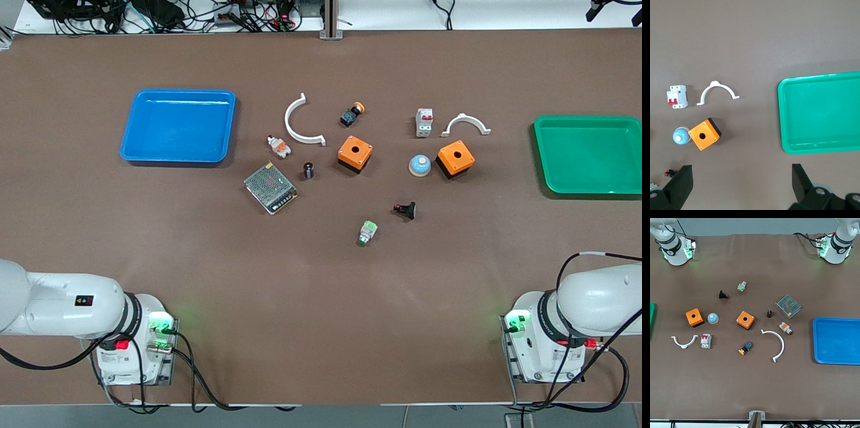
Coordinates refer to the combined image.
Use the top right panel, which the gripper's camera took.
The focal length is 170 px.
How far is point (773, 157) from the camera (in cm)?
62.5
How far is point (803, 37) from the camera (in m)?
0.55
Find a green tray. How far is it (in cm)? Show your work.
Pixel: (830, 112)
Endpoints: (829, 74), (835, 151)
Apparent size = √((835 − 829)² + (151 − 74)²) = 77 px
Actual size ≈ 26.3 cm
Depth = focal length × actual size ÷ apparent size = 170 × 26.3 ÷ 77 = 58.1 cm
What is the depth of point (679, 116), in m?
0.63
